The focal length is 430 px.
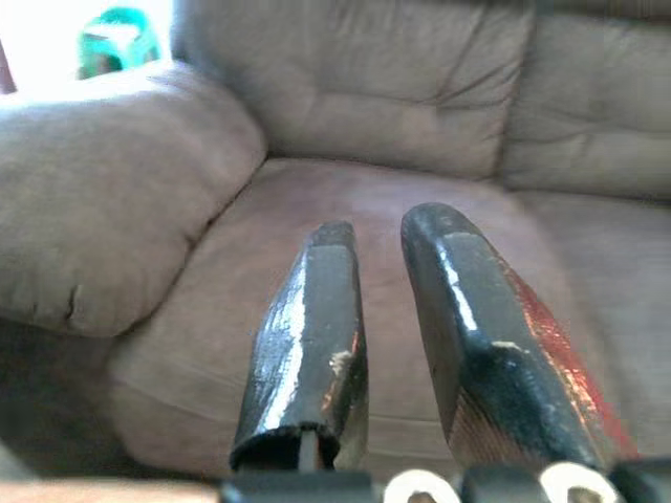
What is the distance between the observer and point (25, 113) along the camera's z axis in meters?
0.412

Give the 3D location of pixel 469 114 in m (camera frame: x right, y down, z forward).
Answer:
(0.248, -0.240, 0.786)

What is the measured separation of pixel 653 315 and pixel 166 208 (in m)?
0.565

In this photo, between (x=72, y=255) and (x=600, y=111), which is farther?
(x=600, y=111)

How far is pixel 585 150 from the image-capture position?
2.642ft

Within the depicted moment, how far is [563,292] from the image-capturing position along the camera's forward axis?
0.504 m

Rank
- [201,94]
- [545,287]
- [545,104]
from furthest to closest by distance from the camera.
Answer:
[545,104] > [201,94] > [545,287]

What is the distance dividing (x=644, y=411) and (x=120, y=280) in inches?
20.23

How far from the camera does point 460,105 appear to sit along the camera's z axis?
0.780m

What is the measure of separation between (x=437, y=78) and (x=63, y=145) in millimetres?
608

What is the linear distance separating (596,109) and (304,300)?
92.1 centimetres

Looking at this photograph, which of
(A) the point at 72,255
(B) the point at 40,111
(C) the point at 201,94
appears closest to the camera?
(A) the point at 72,255

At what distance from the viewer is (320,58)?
2.433 feet

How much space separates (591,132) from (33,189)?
88.4 cm

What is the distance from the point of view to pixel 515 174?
823 millimetres

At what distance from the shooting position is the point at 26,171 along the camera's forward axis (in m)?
0.348

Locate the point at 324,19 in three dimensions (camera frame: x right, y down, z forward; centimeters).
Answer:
(-2.0, -38.7, 72.7)

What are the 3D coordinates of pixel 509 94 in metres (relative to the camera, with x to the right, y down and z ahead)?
(0.324, -0.278, 0.787)

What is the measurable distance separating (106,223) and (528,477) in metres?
0.386

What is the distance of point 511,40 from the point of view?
76.3 centimetres

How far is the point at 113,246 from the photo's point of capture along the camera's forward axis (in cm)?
36.0

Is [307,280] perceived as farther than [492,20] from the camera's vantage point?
No

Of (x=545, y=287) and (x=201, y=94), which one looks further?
(x=201, y=94)
